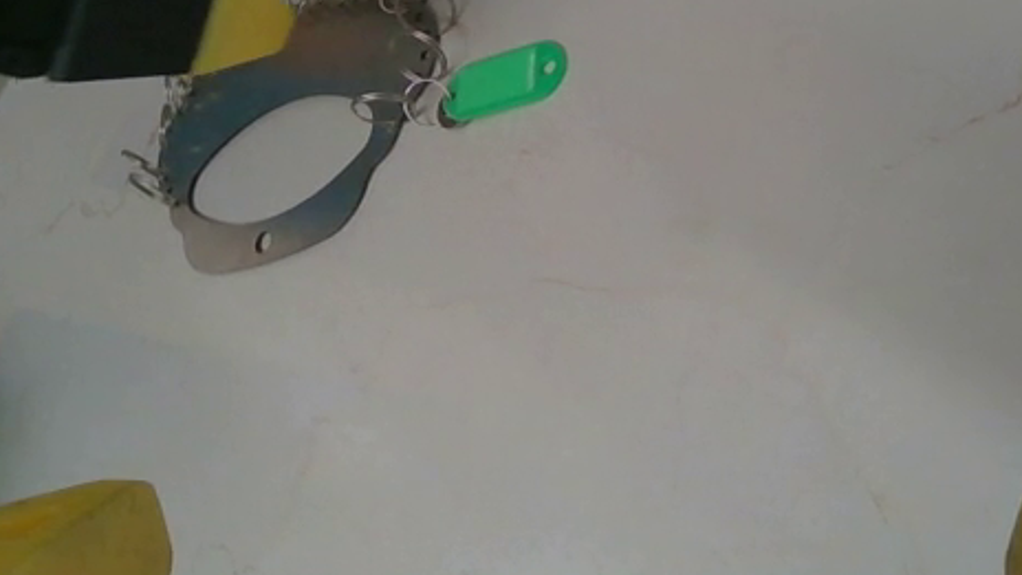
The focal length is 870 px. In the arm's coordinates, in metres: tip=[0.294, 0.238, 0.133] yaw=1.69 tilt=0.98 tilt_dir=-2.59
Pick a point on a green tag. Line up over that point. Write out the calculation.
Green tag: pixel (518, 78)
Going straight down, the gripper lands at: (880, 548)
Error right in the picture ~ -0.098 m
Error up in the picture ~ 0.148 m
Picture right, in the arm's axes = (cos(yaw), sin(yaw)) = (cos(1.69), sin(1.69)) = (-0.119, 0.993)
Picture up, in the arm's axes = (-sin(yaw), cos(yaw)) = (-0.993, -0.119)
Move = error right * picture right + error up * picture up = -0.098 * (-0.119, 0.993) + 0.148 * (-0.993, -0.119) = (-0.135, -0.115) m
Target = tip + move = (0.294, 0.238) + (-0.135, -0.115) = (0.159, 0.123) m
Length of the move = sqrt((-0.135)**2 + (-0.115)**2) = 0.177 m
Lined up before moving (within 0.02 m)? 0.177 >= 0.02, so no
